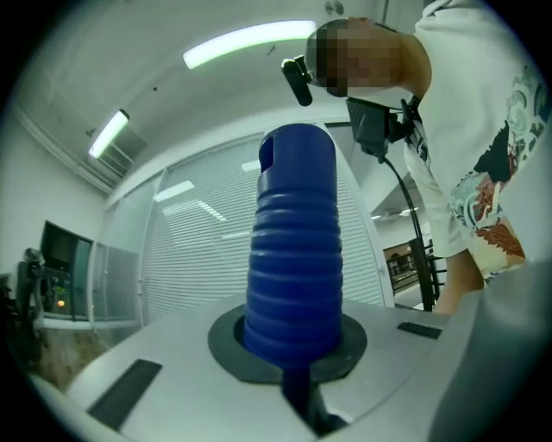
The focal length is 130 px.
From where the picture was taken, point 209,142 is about 115.4cm away.
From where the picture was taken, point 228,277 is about 69.5cm away.
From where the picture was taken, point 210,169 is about 104.4cm away.
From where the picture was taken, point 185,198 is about 98.0cm away.
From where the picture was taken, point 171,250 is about 82.0cm away.
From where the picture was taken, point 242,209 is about 83.7cm away.
